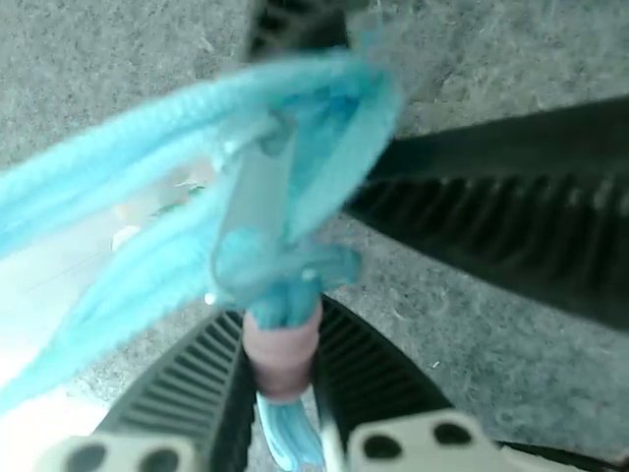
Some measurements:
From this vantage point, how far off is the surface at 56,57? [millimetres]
Approximately 309 mm.
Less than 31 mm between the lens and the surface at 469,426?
No.
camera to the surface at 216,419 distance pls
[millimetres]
Approximately 83 mm.
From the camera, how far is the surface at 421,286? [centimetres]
Approximately 24.6 cm.
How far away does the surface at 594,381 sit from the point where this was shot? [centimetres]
Approximately 22.6 cm.
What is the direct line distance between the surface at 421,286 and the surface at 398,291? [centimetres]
Approximately 1.3 cm.
